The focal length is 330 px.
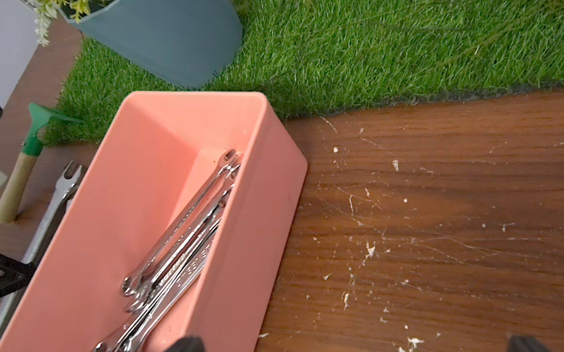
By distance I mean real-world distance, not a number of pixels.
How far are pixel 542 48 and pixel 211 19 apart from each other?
30.7 cm

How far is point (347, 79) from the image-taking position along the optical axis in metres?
0.302

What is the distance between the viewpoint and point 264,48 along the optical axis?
0.373 metres

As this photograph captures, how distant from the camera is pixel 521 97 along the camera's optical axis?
224 millimetres

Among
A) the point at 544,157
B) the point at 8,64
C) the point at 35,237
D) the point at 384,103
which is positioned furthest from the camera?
the point at 8,64

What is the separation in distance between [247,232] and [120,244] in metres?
0.154

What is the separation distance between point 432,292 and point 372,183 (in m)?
0.089

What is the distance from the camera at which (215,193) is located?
0.338 m

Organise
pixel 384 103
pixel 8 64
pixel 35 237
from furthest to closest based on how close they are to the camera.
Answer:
pixel 8 64 > pixel 35 237 > pixel 384 103

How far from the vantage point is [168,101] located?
29.5 centimetres

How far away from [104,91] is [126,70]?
0.147 ft

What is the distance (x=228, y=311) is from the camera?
220 mm

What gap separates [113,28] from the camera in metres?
0.310

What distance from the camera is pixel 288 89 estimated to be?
13.12 inches

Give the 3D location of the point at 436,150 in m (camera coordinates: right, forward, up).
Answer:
(0.123, 0.244, 0.019)

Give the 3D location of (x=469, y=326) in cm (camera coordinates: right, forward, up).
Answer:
(11.9, 19.3, -8.9)

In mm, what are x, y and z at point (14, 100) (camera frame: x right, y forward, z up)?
(-475, 677, 129)

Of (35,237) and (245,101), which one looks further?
(35,237)

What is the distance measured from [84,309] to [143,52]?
218mm

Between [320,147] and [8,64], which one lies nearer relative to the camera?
[320,147]

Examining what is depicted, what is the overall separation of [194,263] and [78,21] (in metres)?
0.208

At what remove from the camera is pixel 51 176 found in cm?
50.4

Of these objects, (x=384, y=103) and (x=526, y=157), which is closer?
(x=526, y=157)
